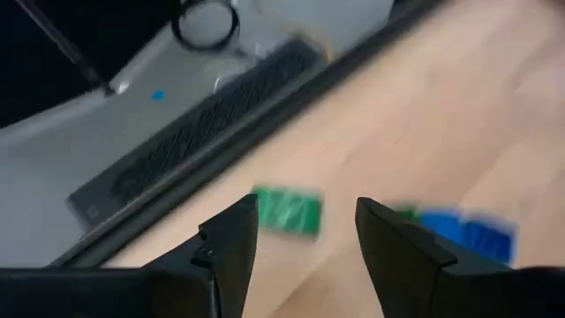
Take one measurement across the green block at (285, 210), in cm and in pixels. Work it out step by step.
True size ≈ 3.4 cm
Edge pixels: (283, 230), (288, 188)
Size in pixels = √((288 - 283)² + (230 - 188)²) = 42 px
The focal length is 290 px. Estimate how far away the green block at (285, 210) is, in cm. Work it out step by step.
Distance = focal length × true size / size in pixels = 290 × 3.4 / 42 = 23.5 cm
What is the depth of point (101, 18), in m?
1.058
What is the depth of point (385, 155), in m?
0.266
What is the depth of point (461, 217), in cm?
22.8
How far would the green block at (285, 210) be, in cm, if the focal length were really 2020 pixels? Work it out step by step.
Distance = focal length × true size / size in pixels = 2020 × 3.4 / 42 = 163.5 cm
